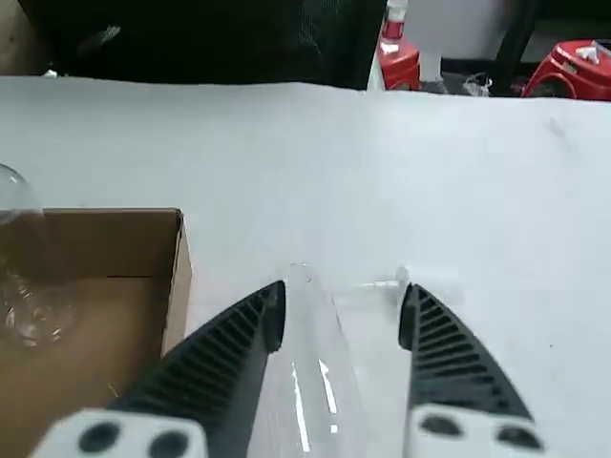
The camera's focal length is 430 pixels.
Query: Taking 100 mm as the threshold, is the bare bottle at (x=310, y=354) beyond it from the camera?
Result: Yes.
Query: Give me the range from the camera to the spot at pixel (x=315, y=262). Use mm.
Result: 290 mm.
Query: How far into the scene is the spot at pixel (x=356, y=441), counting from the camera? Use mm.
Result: 212 mm.
